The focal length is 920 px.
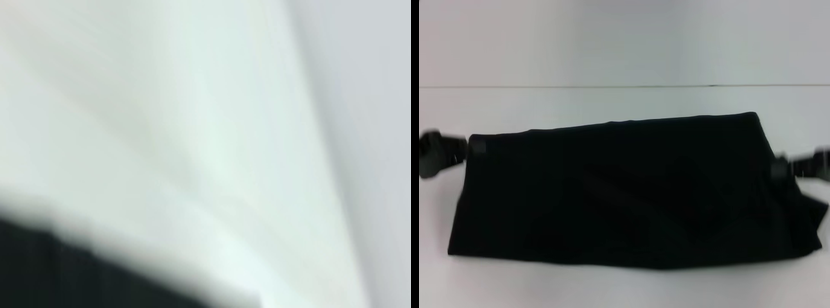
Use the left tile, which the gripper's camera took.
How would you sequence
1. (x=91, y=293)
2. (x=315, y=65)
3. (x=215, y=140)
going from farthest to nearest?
(x=315, y=65) → (x=215, y=140) → (x=91, y=293)

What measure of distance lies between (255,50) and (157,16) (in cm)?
24.8

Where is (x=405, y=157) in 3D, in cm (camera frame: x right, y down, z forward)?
(21.3, 0.4, 101.5)

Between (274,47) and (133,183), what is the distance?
1.654ft

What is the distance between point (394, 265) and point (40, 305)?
2.154ft

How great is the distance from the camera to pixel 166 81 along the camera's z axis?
0.657 metres

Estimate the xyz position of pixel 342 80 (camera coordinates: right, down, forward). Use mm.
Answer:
(155, -84, 1070)

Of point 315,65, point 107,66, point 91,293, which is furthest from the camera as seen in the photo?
point 315,65

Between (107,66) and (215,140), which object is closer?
(107,66)

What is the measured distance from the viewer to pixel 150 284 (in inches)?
19.67

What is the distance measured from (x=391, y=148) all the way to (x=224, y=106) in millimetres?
319

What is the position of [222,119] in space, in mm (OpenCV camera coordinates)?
(14, -28, 750)

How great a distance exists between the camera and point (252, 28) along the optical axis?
0.952m

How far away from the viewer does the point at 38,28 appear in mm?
498

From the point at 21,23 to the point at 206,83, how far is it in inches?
11.01

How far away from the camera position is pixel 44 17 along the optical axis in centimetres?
51.1

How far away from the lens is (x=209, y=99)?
2.407 feet

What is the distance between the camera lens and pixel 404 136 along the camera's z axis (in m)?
1.022

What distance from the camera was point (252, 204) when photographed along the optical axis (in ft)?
2.437

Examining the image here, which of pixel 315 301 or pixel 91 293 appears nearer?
pixel 91 293

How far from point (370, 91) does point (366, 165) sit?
8.6cm

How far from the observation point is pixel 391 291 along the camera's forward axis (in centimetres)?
98.3
